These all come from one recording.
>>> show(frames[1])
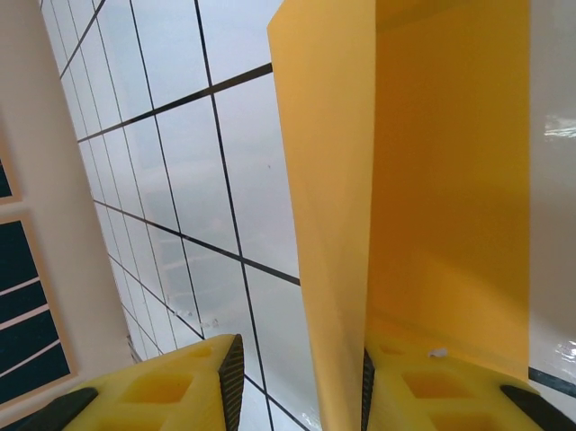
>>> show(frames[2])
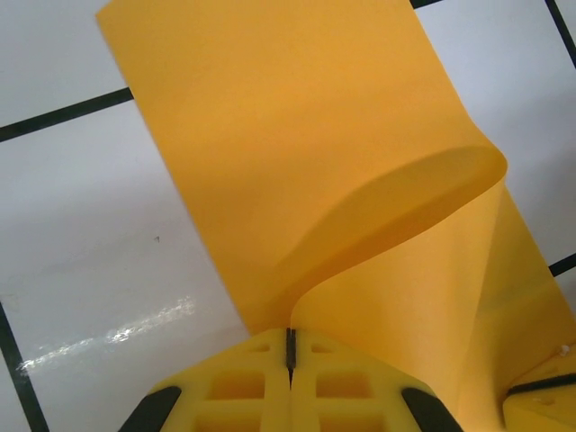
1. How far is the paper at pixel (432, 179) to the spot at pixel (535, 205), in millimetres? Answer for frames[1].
28
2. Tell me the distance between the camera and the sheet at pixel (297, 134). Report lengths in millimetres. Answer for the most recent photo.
107
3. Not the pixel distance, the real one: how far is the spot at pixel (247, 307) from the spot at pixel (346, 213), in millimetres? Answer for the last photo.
40
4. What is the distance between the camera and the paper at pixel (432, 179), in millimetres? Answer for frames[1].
105
